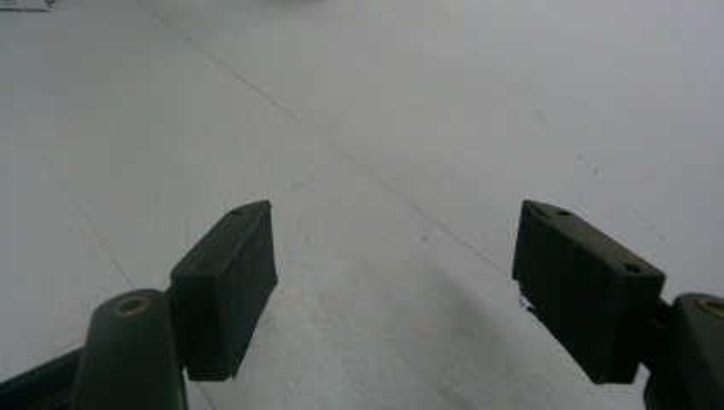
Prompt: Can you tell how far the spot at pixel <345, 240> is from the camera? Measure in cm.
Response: 13.6 cm

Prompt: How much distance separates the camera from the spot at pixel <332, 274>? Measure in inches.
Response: 5.0 in

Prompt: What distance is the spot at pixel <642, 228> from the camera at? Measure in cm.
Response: 14.2 cm

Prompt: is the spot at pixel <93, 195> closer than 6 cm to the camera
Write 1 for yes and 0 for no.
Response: 0

